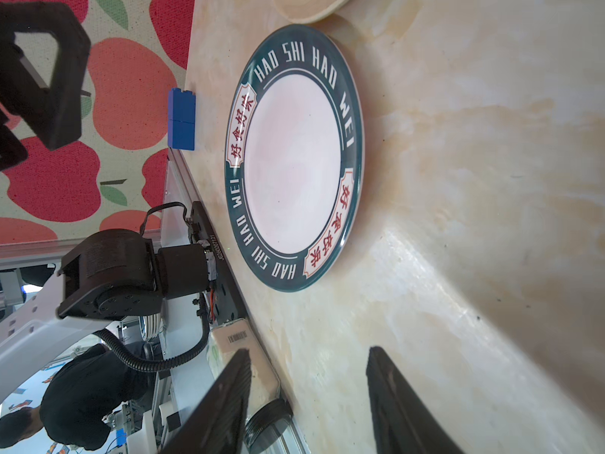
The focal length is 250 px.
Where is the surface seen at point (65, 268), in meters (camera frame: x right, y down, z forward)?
(-0.248, 0.040, 0.274)

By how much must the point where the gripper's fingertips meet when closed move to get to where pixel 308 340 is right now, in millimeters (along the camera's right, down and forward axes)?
(4, 38, 111)

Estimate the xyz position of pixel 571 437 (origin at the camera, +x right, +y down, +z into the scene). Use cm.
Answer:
(9.6, 7.0, 9.1)

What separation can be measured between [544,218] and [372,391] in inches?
3.33

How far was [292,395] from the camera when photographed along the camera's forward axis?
23.2cm

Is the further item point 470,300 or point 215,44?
point 215,44

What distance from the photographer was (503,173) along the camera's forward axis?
0.322 ft

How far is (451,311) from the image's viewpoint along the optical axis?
119mm

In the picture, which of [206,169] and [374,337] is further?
[206,169]

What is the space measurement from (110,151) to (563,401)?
0.651m

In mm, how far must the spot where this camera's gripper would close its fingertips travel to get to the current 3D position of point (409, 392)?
38

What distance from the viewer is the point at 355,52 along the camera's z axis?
0.148 metres

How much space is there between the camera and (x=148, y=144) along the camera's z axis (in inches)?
20.67

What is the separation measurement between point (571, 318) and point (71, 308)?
355 mm

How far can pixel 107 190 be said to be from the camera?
0.545m

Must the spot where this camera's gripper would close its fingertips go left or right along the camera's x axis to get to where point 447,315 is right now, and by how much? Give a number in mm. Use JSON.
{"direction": "right", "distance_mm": 68}

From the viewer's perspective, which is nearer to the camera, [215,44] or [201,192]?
[215,44]

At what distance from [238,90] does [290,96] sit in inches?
2.69

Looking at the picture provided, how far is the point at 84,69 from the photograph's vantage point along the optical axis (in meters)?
0.120

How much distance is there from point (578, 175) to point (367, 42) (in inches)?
4.55

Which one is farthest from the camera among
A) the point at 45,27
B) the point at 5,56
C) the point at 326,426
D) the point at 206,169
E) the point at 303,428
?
the point at 206,169

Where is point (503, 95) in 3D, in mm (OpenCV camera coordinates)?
(79, -48, 96)

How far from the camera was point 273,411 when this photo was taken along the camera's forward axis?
0.729 feet

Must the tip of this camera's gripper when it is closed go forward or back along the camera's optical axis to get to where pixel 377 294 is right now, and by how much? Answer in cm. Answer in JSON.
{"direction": "forward", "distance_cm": 5.4}

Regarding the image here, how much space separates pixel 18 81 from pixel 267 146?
14.7 cm

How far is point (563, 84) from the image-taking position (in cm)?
8.3

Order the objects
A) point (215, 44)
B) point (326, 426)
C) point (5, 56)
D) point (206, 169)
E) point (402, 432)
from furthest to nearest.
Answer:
point (206, 169), point (215, 44), point (326, 426), point (5, 56), point (402, 432)
